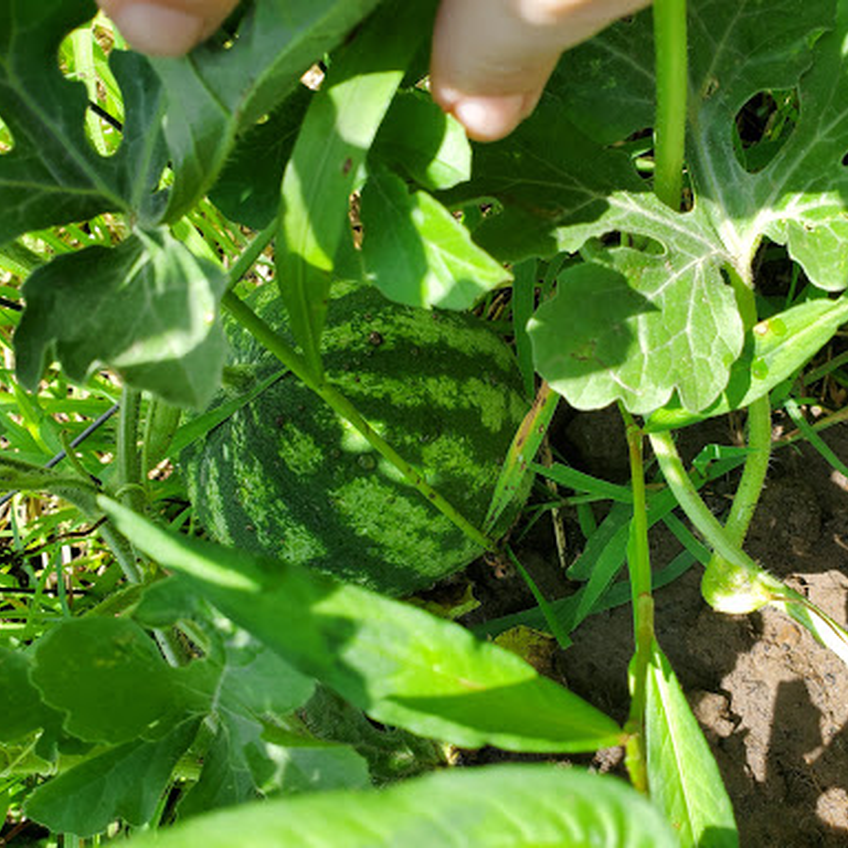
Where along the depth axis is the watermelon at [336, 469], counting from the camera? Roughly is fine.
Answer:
490 millimetres
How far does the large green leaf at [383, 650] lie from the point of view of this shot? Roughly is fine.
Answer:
360 millimetres
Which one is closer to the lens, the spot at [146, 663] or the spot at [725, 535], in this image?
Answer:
the spot at [146, 663]
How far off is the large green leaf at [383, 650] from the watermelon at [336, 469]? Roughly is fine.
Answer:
139 millimetres
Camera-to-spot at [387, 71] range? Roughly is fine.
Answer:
375 millimetres
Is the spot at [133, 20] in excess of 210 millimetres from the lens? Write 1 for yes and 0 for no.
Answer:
1
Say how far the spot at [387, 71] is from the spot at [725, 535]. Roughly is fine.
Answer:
190 millimetres
